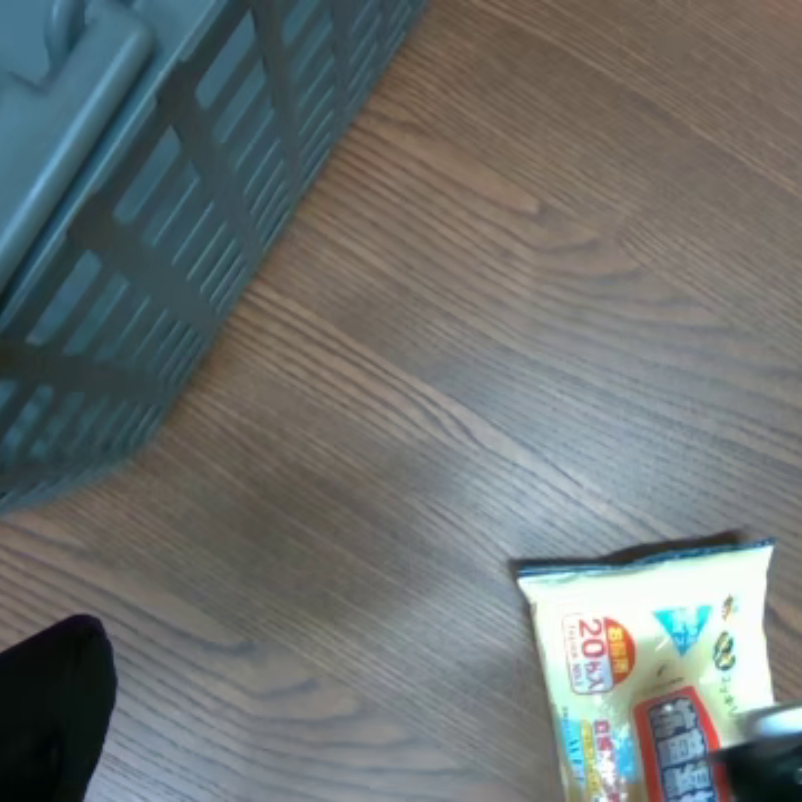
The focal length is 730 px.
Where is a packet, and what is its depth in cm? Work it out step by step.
Location: (651, 647)
Endpoints: (548, 690), (767, 669)
Size in pixels = sqrt((767 - 548)^2 + (690 - 669)^2) = 220 px
Real size: about 12.1 cm
Depth = focal length * real size / size in pixels = 730 * 12.1 / 220 = 40.1 cm
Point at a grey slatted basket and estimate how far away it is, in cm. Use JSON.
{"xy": [10, 268], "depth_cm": 13.5}
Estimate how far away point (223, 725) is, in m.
0.367
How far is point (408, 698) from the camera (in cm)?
37.9
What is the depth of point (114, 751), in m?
0.360
